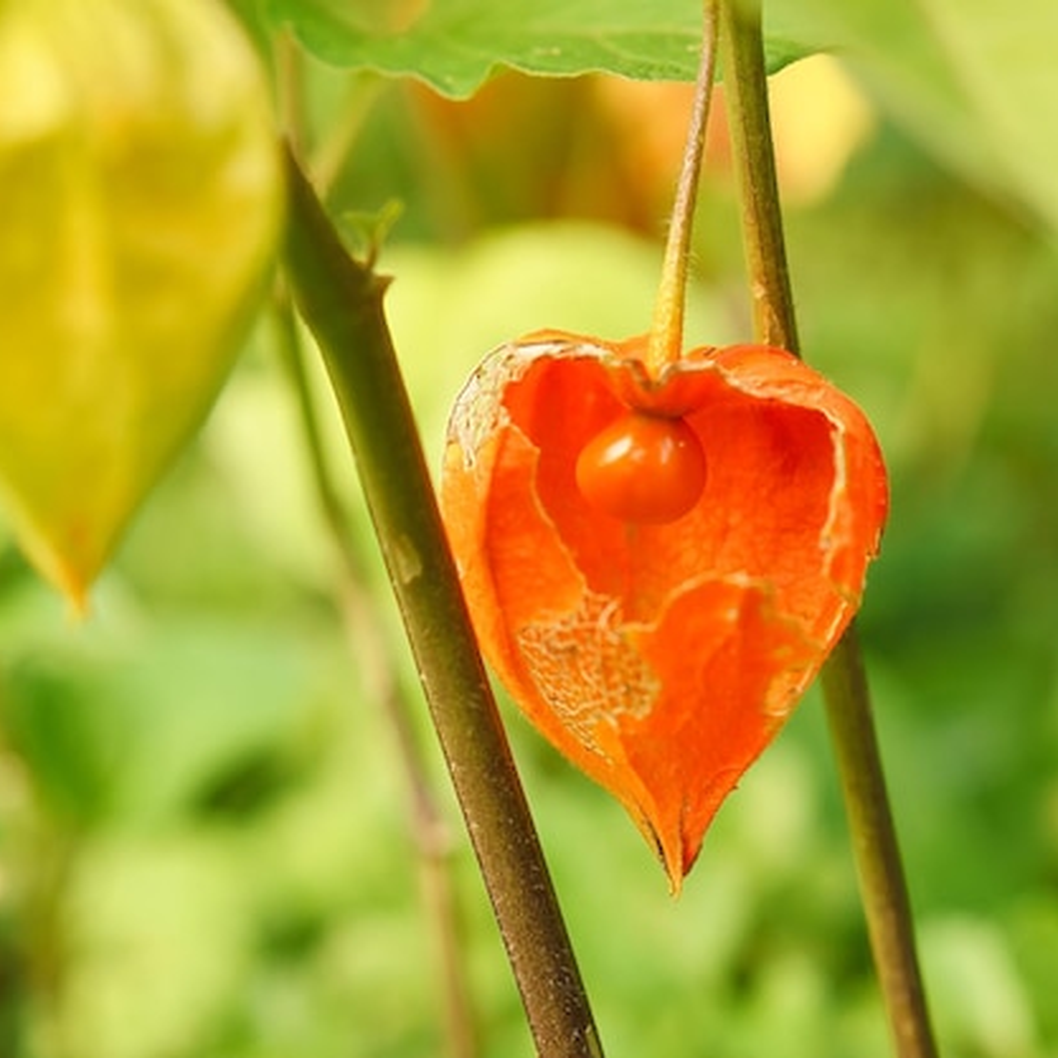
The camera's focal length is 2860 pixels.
What's the camera depth reading for the orange physalis husk located at 676,587? Answer in inches.
10.8in
Which of these is closer to the viewer: pixel 546,46 or pixel 237,143?
pixel 237,143
The orange physalis husk located at 676,587 from pixel 176,224, distance? Answer in inches.
3.0in
